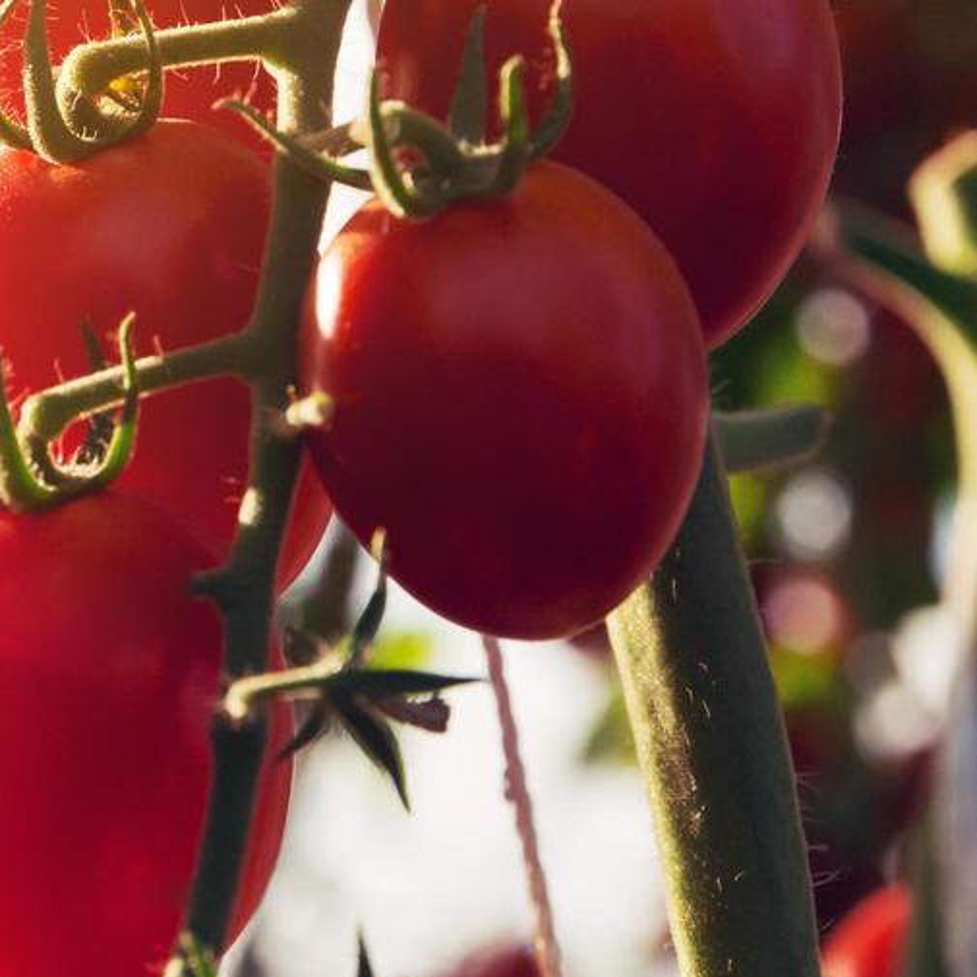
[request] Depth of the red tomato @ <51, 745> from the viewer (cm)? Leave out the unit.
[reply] 32.2
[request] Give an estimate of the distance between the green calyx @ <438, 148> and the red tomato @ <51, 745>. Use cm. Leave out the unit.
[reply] 6.9
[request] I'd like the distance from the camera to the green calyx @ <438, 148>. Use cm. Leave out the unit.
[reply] 30.0
